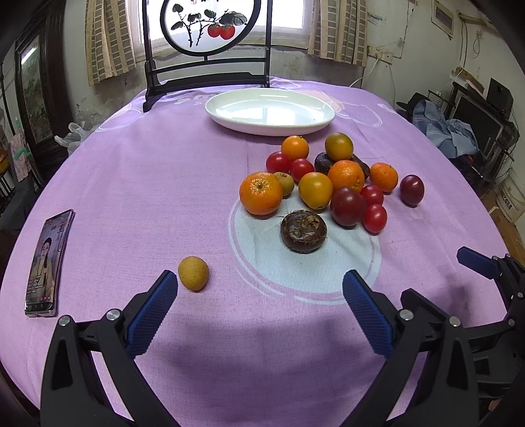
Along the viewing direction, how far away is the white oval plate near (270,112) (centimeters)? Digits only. 38.0
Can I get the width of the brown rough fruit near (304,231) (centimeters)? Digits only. 4.2
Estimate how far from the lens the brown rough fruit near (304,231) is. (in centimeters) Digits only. 17.3
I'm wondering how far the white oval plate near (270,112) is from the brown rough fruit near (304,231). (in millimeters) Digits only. 310
